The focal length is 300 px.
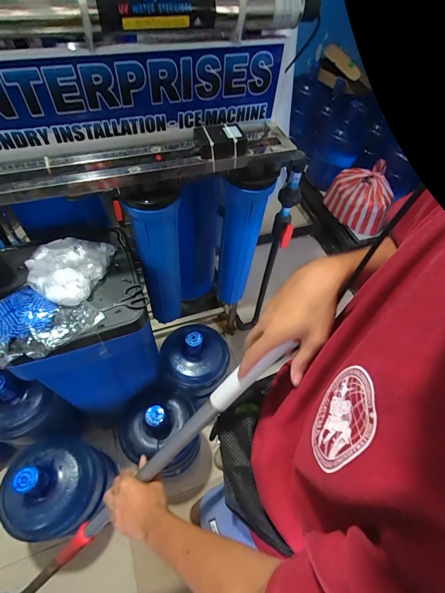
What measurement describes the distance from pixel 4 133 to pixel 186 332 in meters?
0.758

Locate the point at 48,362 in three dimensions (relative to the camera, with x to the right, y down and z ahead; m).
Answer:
(-0.383, 0.145, 0.669)

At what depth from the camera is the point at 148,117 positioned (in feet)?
2.013

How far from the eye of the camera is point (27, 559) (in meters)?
0.991

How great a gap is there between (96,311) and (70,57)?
459 mm

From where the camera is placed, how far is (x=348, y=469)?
0.193 metres

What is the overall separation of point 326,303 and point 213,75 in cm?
52.9

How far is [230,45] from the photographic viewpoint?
55.0cm

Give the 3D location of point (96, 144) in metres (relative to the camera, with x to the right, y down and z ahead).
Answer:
(-0.253, -0.306, 0.613)

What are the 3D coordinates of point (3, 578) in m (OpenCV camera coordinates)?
(-0.693, 0.892, 0.961)

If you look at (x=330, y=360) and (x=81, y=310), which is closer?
(x=330, y=360)

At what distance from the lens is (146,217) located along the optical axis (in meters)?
0.632

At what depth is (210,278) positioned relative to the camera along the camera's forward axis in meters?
1.366

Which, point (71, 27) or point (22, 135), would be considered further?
point (22, 135)

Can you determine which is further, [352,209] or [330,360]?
[352,209]

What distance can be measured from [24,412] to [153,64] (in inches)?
38.95

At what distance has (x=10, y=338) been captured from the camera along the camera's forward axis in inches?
24.17

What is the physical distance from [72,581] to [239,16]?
1552 millimetres

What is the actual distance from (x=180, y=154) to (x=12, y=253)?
49.5 cm

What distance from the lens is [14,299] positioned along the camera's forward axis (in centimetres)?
65.6

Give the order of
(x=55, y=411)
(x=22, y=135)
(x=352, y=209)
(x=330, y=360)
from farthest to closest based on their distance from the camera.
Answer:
(x=352, y=209), (x=55, y=411), (x=22, y=135), (x=330, y=360)

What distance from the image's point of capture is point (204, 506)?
62.9 cm

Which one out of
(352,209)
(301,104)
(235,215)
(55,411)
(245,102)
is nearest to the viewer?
(245,102)
